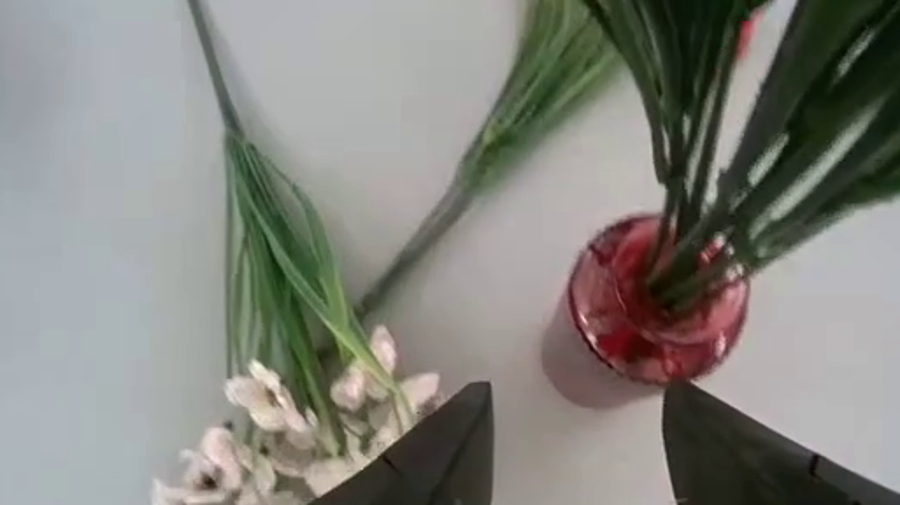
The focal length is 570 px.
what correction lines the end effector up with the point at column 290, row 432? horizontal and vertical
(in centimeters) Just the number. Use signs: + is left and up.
(10, -7)
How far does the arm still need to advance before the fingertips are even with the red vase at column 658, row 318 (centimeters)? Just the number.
4
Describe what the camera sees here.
Artificial-looking stems with thin green leaves lie across a pale, plain surface, with a cluster of blossoms at the lower left. On the right, more greenery stands in a shiny round container. Two dark gripper fingers reach in from the bottom edge.
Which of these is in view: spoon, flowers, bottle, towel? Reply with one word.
Flowers
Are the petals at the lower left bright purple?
No, those petals are a pale, whitish colour.
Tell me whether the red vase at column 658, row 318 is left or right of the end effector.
right
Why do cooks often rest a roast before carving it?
Resting helps the meat hold on to its juices when it is cut.
